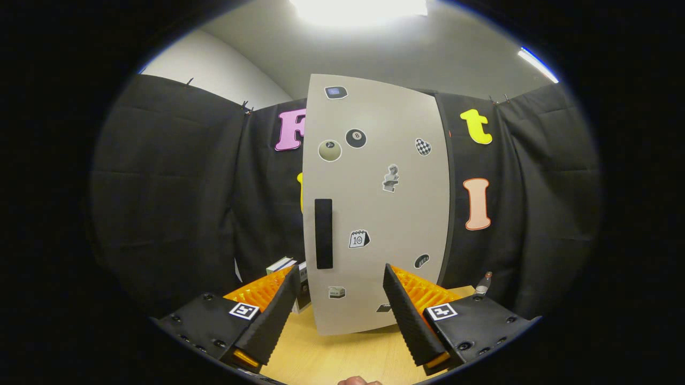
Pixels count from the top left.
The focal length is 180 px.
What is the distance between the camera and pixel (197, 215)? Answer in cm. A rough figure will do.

64 cm.

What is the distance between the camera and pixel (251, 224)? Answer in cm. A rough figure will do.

83 cm.

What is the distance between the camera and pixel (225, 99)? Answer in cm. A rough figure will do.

76 cm.

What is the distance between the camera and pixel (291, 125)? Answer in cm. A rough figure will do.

82 cm.

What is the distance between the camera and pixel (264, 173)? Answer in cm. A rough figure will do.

84 cm.

